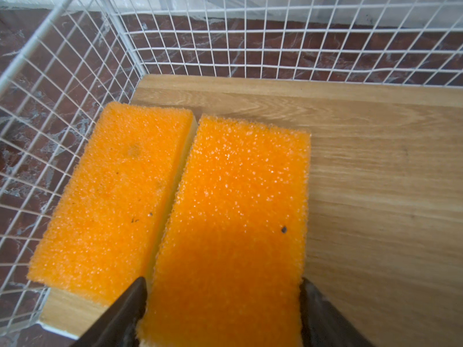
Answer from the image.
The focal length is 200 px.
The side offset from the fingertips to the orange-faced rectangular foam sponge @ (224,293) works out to 4 mm right.
